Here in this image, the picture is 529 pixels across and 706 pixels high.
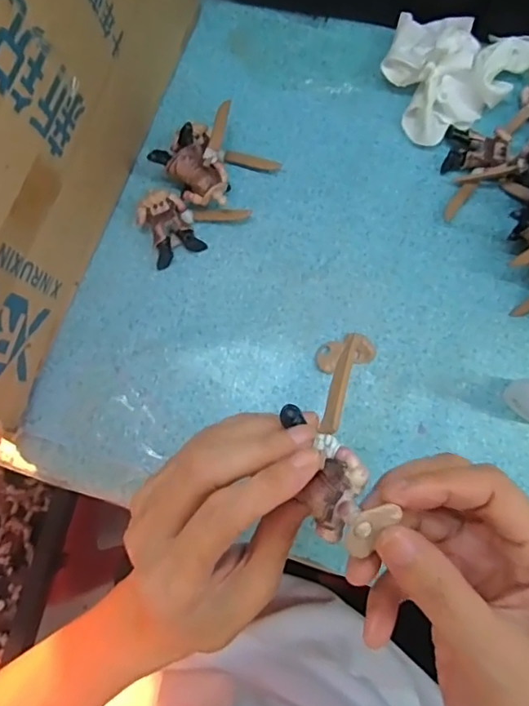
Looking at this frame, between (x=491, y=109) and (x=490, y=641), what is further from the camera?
(x=491, y=109)

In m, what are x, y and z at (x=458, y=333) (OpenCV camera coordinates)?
(0.143, -0.015, 0.373)

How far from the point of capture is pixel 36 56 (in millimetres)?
243

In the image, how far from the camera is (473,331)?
1.225ft

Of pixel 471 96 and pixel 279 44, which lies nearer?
pixel 471 96

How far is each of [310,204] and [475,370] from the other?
174 millimetres

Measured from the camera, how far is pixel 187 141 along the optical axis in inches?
14.44

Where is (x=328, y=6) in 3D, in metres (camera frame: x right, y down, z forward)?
(0.053, -0.286, 0.400)

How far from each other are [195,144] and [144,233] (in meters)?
0.08

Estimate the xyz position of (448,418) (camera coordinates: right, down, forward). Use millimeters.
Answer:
(131, 45, 366)

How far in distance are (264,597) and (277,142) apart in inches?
12.65

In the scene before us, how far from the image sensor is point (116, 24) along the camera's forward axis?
0.30m

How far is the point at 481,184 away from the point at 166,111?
0.26 meters

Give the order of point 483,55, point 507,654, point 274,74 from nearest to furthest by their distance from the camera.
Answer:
point 507,654, point 483,55, point 274,74

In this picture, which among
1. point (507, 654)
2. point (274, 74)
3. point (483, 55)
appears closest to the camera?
point (507, 654)

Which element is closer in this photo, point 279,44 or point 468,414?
point 468,414

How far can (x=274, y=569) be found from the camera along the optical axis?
229 millimetres

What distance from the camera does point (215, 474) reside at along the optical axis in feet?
0.66

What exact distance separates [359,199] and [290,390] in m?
0.15

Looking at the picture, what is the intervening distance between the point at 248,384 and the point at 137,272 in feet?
0.39

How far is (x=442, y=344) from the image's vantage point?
1.223ft

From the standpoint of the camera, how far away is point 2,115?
0.24m

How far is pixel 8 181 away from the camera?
0.848 ft
